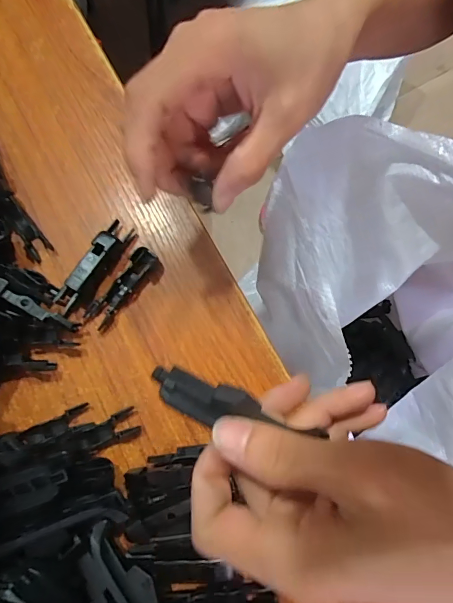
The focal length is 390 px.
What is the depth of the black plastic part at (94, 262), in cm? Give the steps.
Edges: (121, 228), (62, 314)
Physical size ≈ 6.3 cm
Size in the image = sqrt((121 - 62)^2 + (314 - 228)^2) = 104 px
Distance from the camera = focal length * physical size / size in the image = 390 * 6.3 / 104 = 23.6 cm
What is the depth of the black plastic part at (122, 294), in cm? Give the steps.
Edges: (148, 249), (87, 321)
Physical size ≈ 5.8 cm
Size in the image = sqrt((148 - 87)^2 + (321 - 249)^2) = 94 px
Distance from the camera = focal length * physical size / size in the image = 390 * 5.8 / 94 = 24.1 cm
